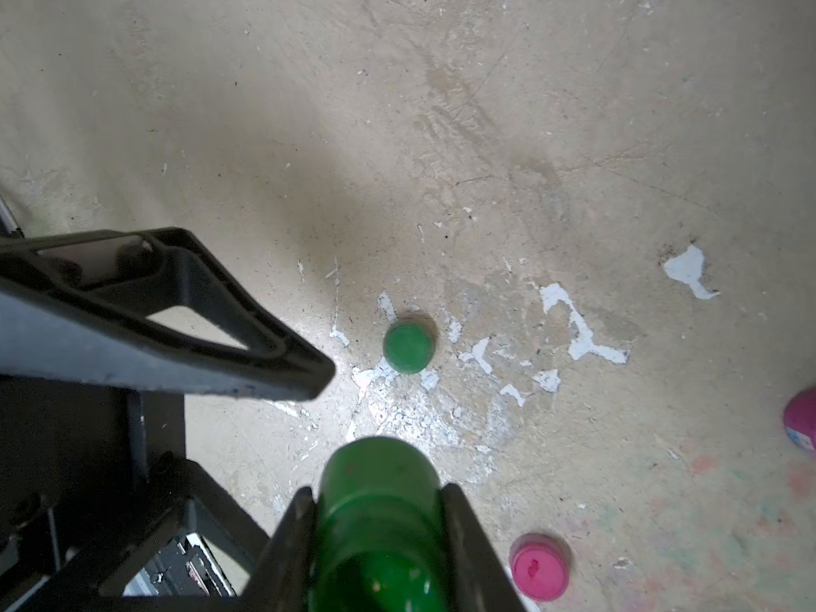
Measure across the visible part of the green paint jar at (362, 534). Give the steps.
Actual size ≈ 2.7 cm
Opposite edges: (313, 534), (446, 534)
Apparent size = 446 - 313 = 133 px
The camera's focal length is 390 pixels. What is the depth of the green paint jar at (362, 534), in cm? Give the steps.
Distance from the camera = focal length × actual size / apparent size = 390 × 2.7 / 133 = 7.9 cm
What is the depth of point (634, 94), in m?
0.227
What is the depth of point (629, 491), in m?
0.235
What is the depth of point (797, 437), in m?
0.206
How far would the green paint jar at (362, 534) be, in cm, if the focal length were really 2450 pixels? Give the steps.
Distance from the camera = focal length × actual size / apparent size = 2450 × 2.7 / 133 = 49.7 cm
